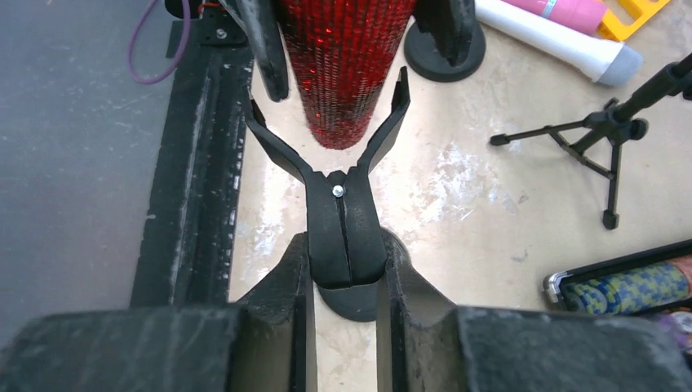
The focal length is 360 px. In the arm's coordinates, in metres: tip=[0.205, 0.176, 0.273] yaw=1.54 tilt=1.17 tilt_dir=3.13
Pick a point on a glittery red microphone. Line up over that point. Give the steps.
Glittery red microphone: at (342, 33)
Going straight down, the gripper lands at: (363, 306)
Gap right in the image ≈ 0.004 m
Gap up in the image ≈ 0.042 m
Image right, in the arm's axes = (cos(yaw), sin(yaw)) = (cos(1.54), sin(1.54)) = (0.031, 1.000)
Image up, in the arm's axes = (-sin(yaw), cos(yaw)) = (-1.000, 0.031)
Move = gap right · image right + gap up · image up = 0.004 · (0.031, 1.000) + 0.042 · (-1.000, 0.031) = (-0.042, 0.005) m
Goal = tip + move = (0.205, 0.176) + (-0.042, 0.005) = (0.163, 0.181) m
Length of the move = √((-0.042)² + 0.005²) = 0.042 m
Lined up to begin with (within 0.02 m)? 0.042 ≥ 0.02, so no
